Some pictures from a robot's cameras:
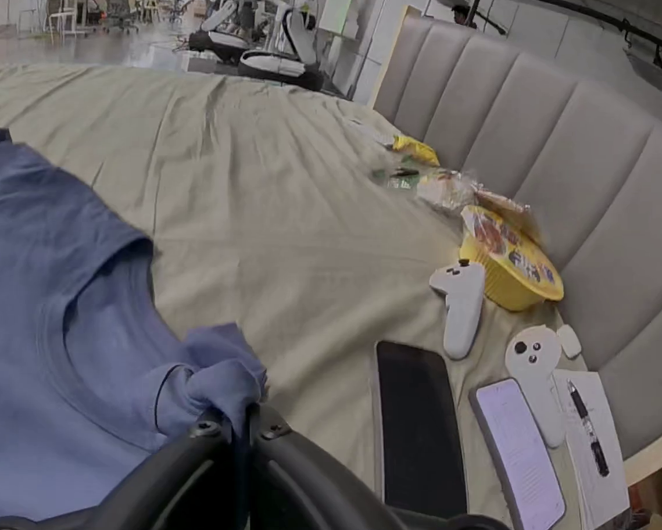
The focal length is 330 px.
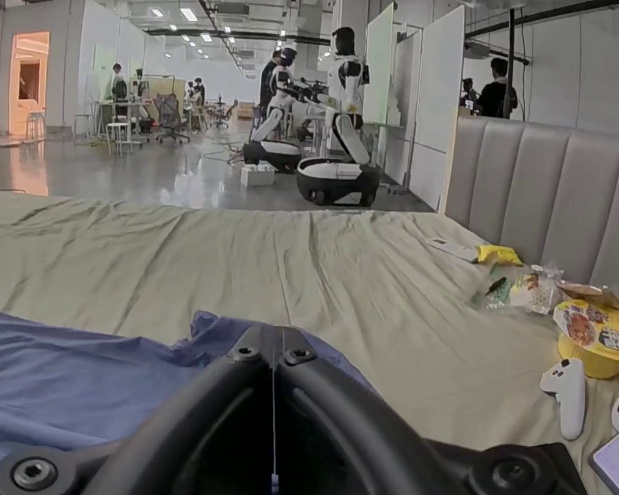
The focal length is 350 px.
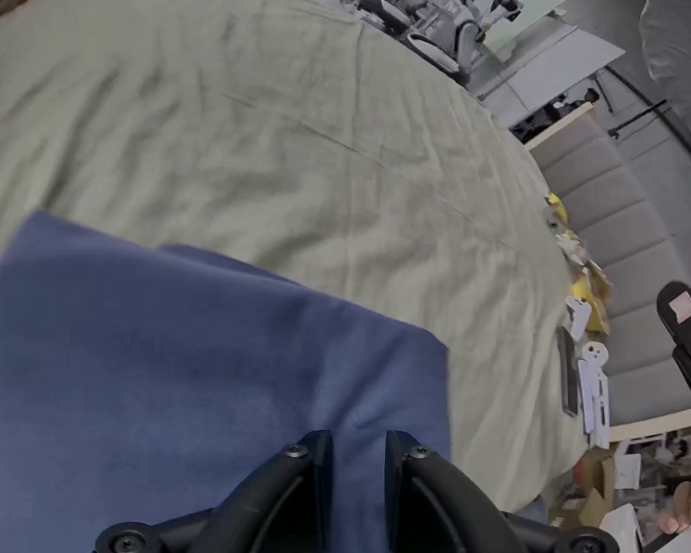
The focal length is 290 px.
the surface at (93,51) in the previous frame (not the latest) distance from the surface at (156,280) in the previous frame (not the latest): 7.242m
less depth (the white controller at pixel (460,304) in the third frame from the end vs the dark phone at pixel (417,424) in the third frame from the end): the dark phone
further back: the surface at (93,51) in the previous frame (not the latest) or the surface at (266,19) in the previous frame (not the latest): the surface at (266,19) in the previous frame (not the latest)
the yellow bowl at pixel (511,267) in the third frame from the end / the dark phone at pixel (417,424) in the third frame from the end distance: 0.242m
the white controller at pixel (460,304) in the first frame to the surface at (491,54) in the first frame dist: 0.580m
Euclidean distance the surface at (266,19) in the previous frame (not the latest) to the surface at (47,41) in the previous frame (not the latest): 4.753m
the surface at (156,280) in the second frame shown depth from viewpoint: 0.592m
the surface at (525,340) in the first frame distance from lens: 0.337m
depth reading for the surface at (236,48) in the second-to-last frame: 6.133m
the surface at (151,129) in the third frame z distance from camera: 0.169m
